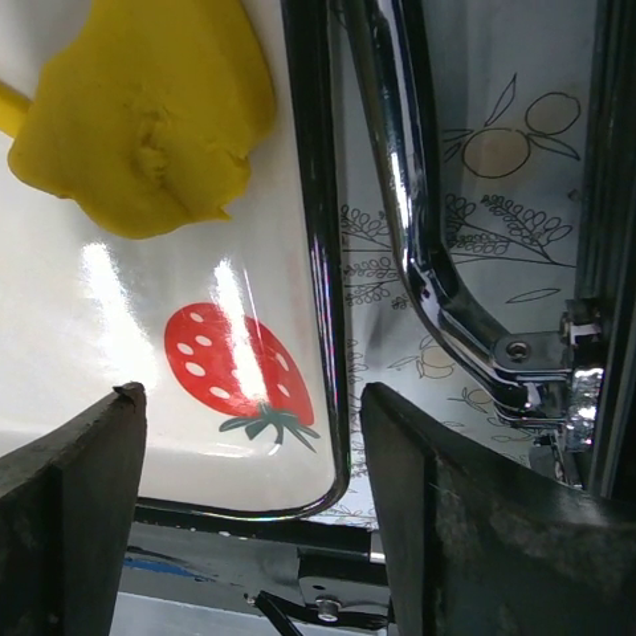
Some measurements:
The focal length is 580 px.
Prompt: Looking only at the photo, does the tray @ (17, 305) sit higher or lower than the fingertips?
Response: higher

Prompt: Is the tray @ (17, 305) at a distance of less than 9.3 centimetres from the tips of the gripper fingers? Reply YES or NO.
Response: YES

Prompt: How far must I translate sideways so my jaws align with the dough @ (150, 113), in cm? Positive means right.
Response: -1.8

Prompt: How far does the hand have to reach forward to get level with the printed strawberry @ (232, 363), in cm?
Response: 1.4

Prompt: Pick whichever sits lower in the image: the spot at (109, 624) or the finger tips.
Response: the spot at (109, 624)

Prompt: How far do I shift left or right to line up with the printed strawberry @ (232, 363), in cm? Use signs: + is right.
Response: -0.6

